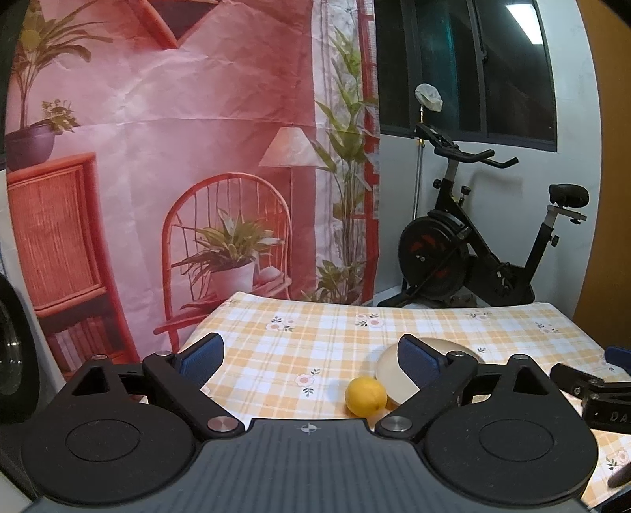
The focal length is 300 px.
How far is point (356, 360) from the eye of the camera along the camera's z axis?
1.634 ft

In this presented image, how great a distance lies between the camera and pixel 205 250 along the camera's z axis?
70.6 cm

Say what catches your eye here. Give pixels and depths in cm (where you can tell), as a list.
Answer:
- lemon (366, 395): 35.5 cm
- cream plate (389, 375): 44.3 cm
- exercise bike (473, 253): 138.3 cm
- bench (316, 328): 60.3 cm
- dark window (473, 67)

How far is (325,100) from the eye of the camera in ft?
2.84

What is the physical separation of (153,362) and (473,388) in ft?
0.36

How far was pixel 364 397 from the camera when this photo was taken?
1.163 ft

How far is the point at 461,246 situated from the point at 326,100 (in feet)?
3.23

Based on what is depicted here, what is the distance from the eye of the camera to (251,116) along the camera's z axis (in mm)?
697

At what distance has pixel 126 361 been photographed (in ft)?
1.95

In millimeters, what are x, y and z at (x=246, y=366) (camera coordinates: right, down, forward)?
(-108, 172, 483)

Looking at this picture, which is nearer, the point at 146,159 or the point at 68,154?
the point at 68,154

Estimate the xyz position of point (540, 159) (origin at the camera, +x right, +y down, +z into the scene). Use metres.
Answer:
(1.190, -0.553, 1.092)

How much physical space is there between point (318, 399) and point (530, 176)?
1533 mm

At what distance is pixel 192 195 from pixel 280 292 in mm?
423

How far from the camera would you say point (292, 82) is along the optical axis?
753mm

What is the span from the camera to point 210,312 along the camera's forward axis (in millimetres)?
759

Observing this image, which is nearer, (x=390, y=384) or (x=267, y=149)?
(x=390, y=384)

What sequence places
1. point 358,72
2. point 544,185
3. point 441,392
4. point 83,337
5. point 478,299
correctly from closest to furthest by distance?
1. point 441,392
2. point 83,337
3. point 358,72
4. point 544,185
5. point 478,299
